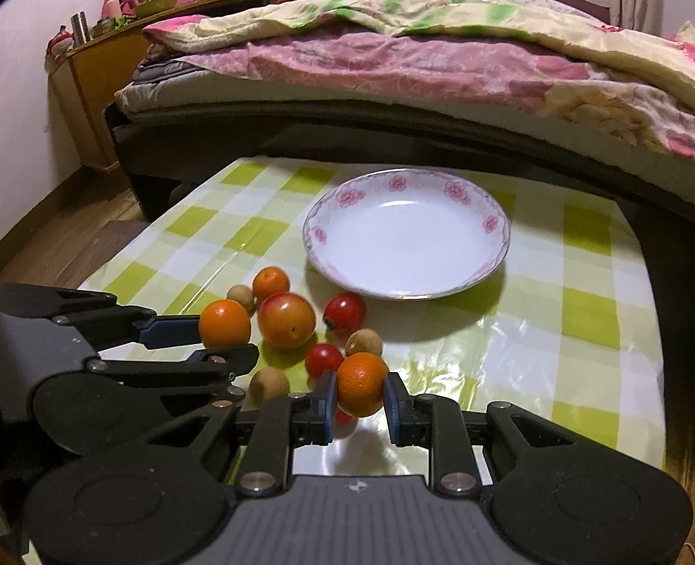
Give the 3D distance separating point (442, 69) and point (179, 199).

0.914 m

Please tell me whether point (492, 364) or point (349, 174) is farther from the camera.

point (349, 174)

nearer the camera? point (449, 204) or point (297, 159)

point (449, 204)

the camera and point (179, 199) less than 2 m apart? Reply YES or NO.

YES

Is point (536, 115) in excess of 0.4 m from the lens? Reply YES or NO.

NO

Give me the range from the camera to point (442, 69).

0.299 m

